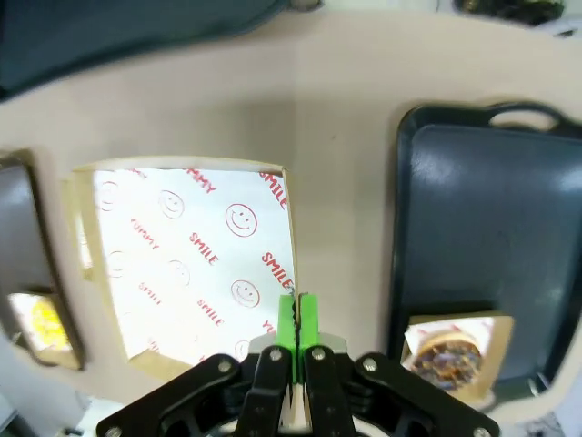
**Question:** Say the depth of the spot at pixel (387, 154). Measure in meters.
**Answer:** 0.315 m, roughly.

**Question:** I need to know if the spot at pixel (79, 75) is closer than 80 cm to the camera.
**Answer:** yes

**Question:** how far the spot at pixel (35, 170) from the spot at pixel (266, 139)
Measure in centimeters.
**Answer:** Around 35.9 cm.

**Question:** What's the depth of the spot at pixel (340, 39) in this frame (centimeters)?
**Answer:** Somewhere near 28.6 cm.

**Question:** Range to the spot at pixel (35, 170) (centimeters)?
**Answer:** About 38.2 cm.

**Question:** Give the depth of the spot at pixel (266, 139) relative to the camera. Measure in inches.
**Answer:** 12.9 in or so.

